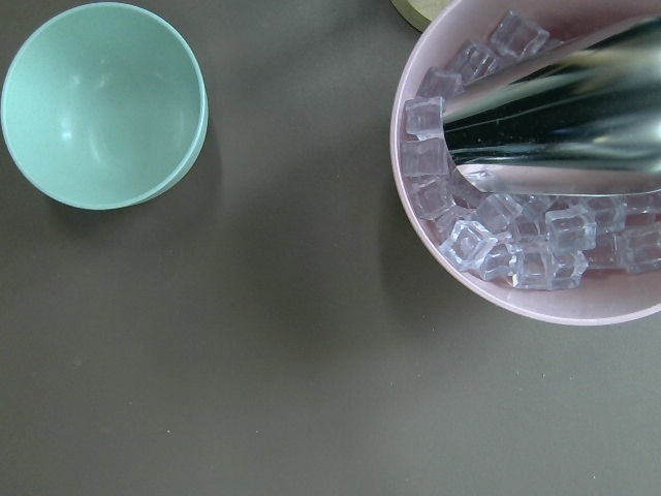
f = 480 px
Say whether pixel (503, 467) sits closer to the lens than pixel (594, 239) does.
no
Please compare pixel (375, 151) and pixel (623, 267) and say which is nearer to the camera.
pixel (623, 267)
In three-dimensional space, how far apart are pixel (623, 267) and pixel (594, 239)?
roughly 25 mm
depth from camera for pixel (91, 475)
roughly 352 mm
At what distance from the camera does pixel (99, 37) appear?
roughly 323 mm
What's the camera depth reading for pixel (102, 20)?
roughly 313 mm
